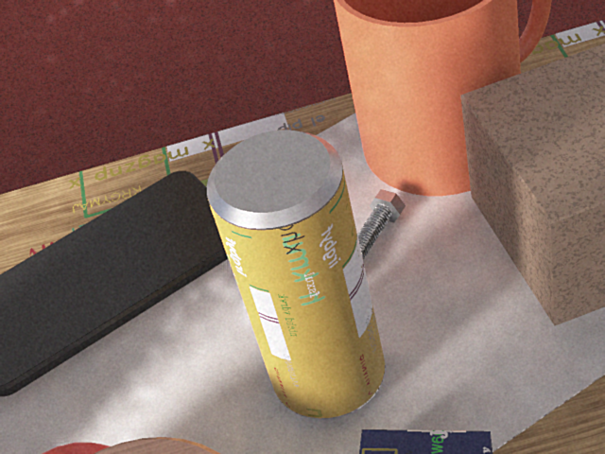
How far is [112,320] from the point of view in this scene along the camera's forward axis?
1.830 ft

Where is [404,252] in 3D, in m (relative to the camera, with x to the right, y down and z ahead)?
(0.051, 0.013, 0.564)

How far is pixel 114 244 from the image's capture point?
59.4cm

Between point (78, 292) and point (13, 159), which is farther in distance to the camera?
point (13, 159)

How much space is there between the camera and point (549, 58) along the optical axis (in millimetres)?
647

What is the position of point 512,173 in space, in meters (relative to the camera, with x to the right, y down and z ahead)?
(0.093, -0.024, 0.493)

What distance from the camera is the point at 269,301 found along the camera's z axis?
44.2cm

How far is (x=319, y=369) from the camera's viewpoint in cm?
47.1

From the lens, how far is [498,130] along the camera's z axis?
0.508m

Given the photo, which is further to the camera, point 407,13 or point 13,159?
point 13,159

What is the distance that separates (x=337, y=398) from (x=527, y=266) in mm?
112

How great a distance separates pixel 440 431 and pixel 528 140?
0.448ft

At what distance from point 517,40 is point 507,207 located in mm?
89

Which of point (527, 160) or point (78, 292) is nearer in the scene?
point (527, 160)

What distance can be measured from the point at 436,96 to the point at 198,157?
0.543 ft

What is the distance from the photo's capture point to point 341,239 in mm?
431

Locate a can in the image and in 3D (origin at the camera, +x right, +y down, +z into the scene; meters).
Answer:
(300, 270), at (-0.001, 0.016, 0.426)

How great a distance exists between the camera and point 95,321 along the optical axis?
55.9 centimetres
